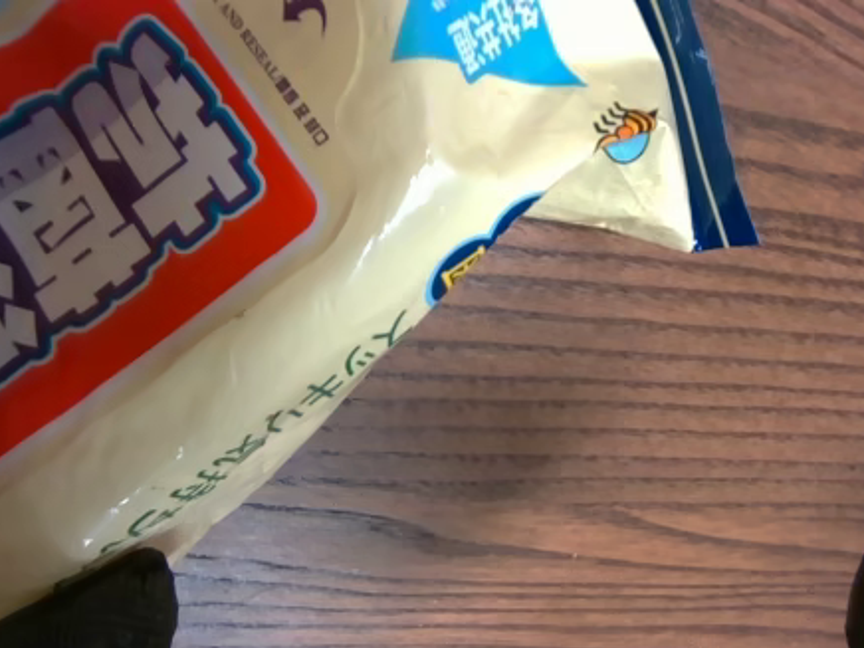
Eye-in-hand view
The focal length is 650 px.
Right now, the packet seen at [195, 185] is 0.067 m from the gripper tips.
